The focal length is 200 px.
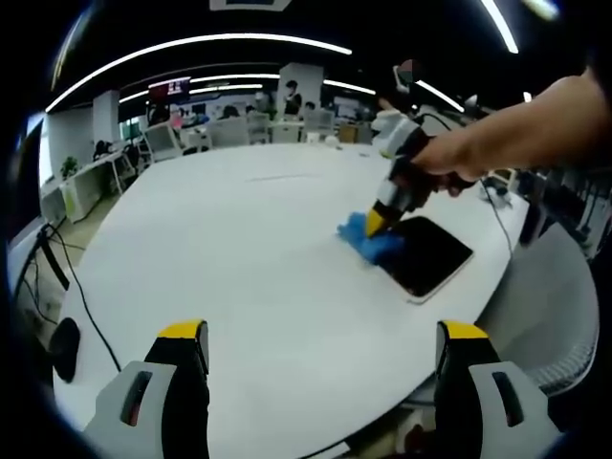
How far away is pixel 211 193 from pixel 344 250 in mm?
372

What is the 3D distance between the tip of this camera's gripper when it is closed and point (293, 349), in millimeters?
86

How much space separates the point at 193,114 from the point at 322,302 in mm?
6065

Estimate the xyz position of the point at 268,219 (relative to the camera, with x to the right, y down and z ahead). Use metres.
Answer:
(-0.092, -0.027, 0.377)

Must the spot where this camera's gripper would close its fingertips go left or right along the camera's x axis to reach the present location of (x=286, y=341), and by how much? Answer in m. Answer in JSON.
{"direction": "left", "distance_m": 0.028}

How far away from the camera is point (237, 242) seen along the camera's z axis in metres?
0.313

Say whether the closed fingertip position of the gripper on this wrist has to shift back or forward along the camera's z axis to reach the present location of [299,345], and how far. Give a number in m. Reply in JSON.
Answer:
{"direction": "forward", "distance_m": 0.057}

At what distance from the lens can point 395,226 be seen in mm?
383

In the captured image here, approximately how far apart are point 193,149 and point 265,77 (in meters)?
3.877

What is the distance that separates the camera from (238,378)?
0.467 ft

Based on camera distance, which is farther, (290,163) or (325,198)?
(290,163)

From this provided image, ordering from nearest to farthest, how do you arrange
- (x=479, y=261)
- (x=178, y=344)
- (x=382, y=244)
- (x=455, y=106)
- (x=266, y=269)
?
(x=178, y=344) → (x=266, y=269) → (x=382, y=244) → (x=479, y=261) → (x=455, y=106)

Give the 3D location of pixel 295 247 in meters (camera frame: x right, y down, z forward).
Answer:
(-0.032, 0.021, 0.315)

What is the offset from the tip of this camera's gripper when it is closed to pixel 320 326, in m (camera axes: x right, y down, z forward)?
(0.007, 0.049, 0.078)

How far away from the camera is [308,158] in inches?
32.46

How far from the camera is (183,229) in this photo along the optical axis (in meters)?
0.330

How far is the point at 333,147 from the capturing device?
1.094 meters

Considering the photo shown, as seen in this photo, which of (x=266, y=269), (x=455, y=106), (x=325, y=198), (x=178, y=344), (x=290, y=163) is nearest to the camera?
(x=178, y=344)

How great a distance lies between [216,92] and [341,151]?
5.213 meters

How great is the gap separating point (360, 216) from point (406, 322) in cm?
18.8

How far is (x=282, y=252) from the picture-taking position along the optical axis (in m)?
0.301

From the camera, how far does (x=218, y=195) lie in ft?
1.507

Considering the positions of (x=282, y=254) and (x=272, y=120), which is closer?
(x=282, y=254)

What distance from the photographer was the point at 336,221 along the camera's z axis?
1.282ft

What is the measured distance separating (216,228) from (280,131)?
9.306ft

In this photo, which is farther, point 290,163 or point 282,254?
point 290,163

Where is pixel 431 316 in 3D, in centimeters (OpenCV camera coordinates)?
(14.6, 10.6, 21.2)
